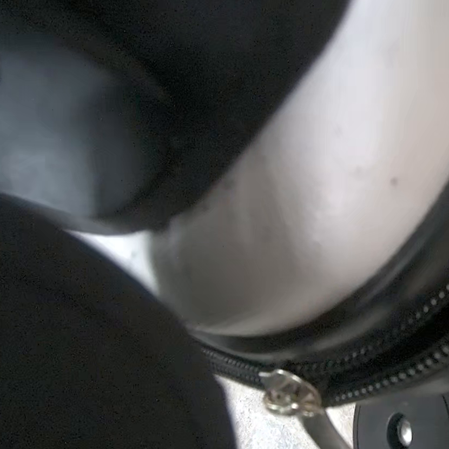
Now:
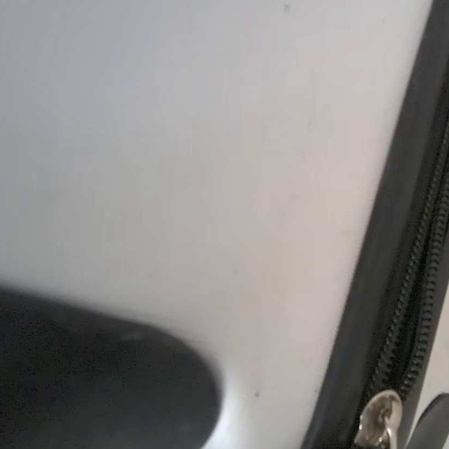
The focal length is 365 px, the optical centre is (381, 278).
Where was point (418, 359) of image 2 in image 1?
moved
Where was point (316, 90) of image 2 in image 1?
out of view
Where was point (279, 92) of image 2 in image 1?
out of view
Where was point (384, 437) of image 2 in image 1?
moved
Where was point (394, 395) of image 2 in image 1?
moved
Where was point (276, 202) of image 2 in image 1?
out of view
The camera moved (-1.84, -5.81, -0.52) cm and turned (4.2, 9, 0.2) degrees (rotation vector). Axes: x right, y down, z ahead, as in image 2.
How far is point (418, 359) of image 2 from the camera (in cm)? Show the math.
Same point in image 1: it moved, so can't triangulate
Depth ≈ 10.1 cm
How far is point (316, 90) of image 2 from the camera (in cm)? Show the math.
Same point in image 1: out of view, so can't triangulate
Depth ≈ 6.5 cm
